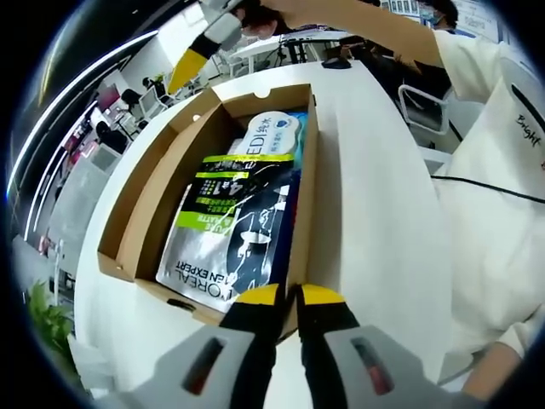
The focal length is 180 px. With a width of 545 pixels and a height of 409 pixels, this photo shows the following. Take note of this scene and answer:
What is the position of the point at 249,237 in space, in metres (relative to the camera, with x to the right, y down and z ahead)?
(-0.029, 0.025, 0.144)

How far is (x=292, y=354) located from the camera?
0.138 metres

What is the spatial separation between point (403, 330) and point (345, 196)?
17.4cm

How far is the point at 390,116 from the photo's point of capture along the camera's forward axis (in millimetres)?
278

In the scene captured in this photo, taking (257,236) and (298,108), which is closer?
(257,236)

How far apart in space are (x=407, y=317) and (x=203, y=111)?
430mm

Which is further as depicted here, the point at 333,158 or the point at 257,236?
the point at 333,158

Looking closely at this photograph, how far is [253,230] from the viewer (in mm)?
147

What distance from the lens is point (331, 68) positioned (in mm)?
468

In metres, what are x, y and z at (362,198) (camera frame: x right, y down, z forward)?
(0.095, -0.010, 0.208)

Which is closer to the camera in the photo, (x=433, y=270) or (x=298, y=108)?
(x=433, y=270)

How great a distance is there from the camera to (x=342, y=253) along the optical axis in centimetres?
18.2

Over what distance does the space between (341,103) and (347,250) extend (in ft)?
1.021

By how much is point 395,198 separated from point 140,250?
0.296 metres

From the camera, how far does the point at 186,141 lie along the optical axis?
0.228 metres

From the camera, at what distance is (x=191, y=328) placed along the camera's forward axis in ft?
0.553

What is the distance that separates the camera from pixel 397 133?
25.1 centimetres
